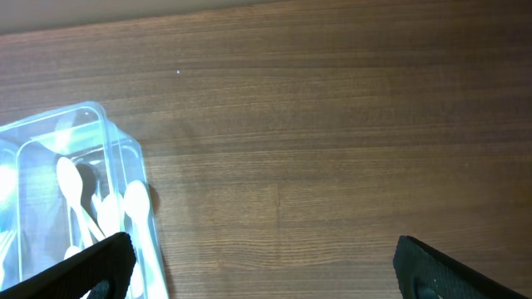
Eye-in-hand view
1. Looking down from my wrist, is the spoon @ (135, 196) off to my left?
yes
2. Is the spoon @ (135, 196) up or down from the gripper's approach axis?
down
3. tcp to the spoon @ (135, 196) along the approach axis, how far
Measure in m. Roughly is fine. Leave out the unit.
0.21
